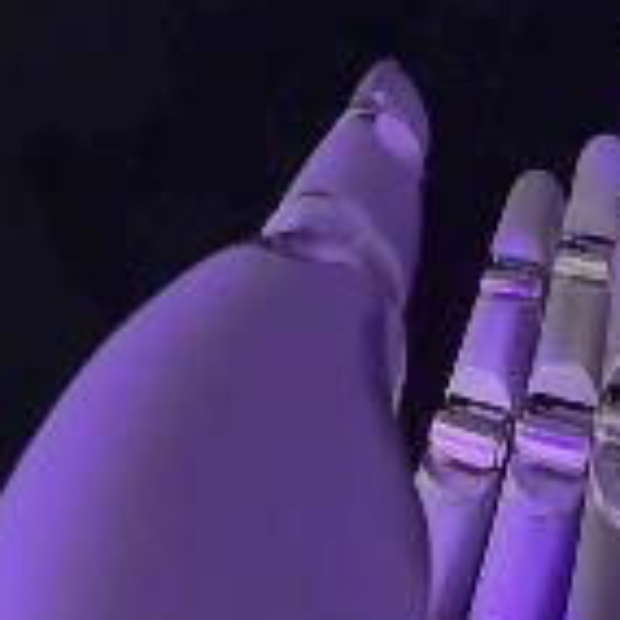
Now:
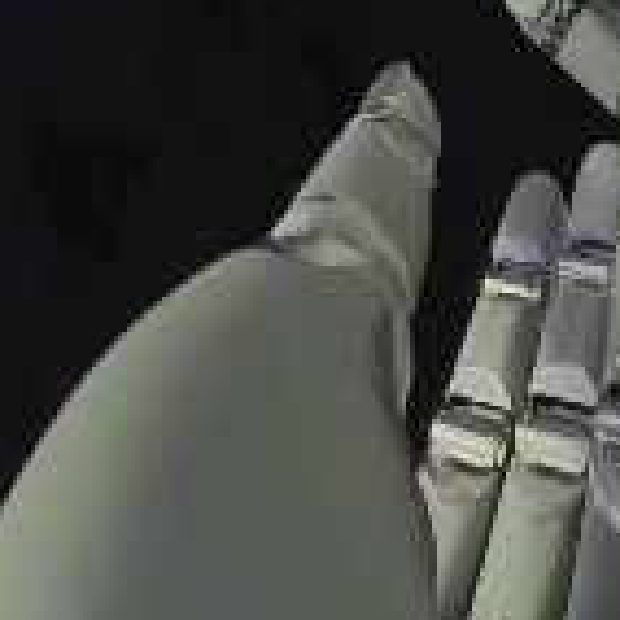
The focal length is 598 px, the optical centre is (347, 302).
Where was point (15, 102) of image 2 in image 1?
[48, 156]
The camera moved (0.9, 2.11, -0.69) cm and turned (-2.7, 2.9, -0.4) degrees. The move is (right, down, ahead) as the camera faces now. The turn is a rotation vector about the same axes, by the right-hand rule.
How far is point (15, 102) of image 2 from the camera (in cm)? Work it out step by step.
In image 1: (48, 156)
Lens distortion: too large to triangulate
Depth ≈ 70.6 cm
